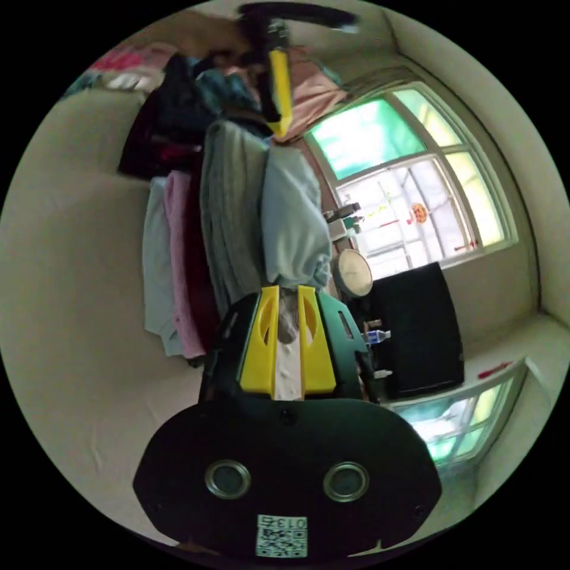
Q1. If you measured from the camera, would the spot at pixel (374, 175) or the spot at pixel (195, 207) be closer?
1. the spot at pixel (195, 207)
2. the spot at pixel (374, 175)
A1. 1.

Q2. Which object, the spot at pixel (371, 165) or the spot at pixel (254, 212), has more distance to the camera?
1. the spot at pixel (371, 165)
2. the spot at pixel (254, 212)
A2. 1.

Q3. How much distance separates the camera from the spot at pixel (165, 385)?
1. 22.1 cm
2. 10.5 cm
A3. 1.

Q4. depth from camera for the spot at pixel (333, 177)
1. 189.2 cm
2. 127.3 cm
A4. 2.

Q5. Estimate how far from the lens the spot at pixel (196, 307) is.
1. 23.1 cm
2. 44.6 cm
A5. 1.

